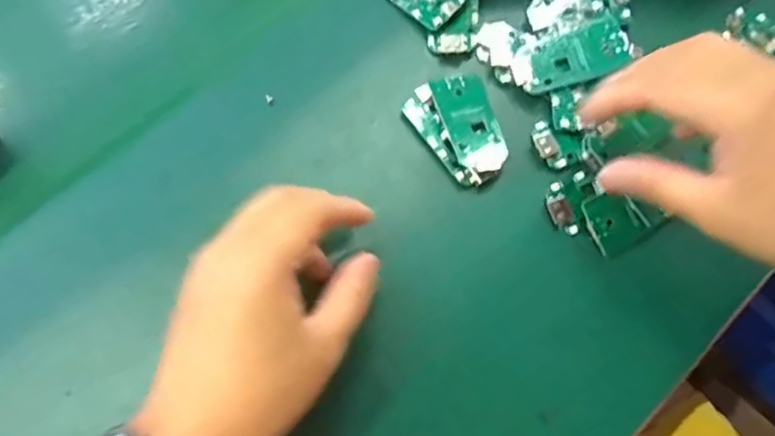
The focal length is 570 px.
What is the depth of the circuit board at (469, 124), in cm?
32.0
